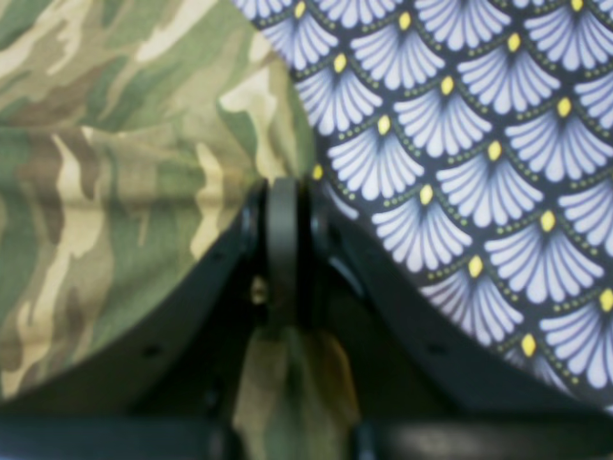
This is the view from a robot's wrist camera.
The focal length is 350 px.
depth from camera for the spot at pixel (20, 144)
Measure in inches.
4.6
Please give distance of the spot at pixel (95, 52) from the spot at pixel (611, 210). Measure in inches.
7.1
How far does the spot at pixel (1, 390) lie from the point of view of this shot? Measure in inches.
4.4
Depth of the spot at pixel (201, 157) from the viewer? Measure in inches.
4.6
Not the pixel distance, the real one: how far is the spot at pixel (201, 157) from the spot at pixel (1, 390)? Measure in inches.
4.0
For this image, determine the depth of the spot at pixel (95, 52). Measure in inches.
4.9
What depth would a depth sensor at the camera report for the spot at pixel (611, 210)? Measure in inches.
4.2
